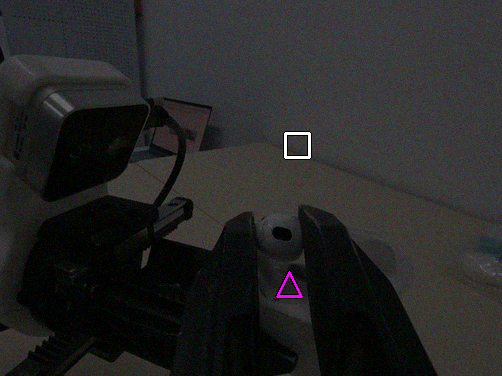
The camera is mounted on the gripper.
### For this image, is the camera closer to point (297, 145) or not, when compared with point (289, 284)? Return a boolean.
False

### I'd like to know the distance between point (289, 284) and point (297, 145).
30.2 inches.

